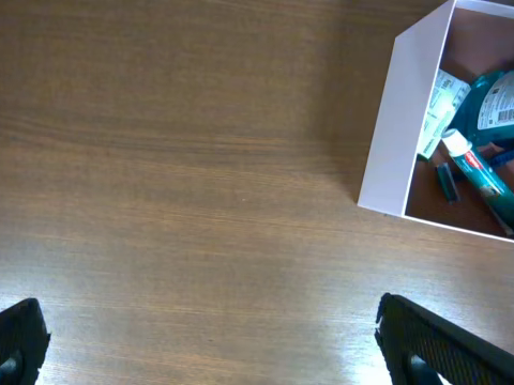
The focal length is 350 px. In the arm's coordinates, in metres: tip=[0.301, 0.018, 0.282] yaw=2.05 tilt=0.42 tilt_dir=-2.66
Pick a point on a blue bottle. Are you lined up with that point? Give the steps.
Blue bottle: at (507, 116)
Where the gripper would land: (215, 214)
Error right in the image ≈ 0.262 m
Error up in the image ≈ 0.099 m
Image right, in the arm's axes = (cos(yaw), sin(yaw)) = (cos(2.05), sin(2.05)) = (-0.461, 0.887)
Image up, in the arm's axes = (-sin(yaw), cos(yaw)) = (-0.887, -0.461)
Move = error right · image right + error up · image up = 0.262 · (-0.461, 0.887) + 0.099 · (-0.887, -0.461) = (-0.209, 0.187) m
Goal = tip + move = (0.301, 0.018) + (-0.209, 0.187) = (0.092, 0.205) m
Length of the move = √((-0.209)² + 0.187²) = 0.280 m
Lined up (within 0.02 m)? 0.280 ≥ 0.02, so no
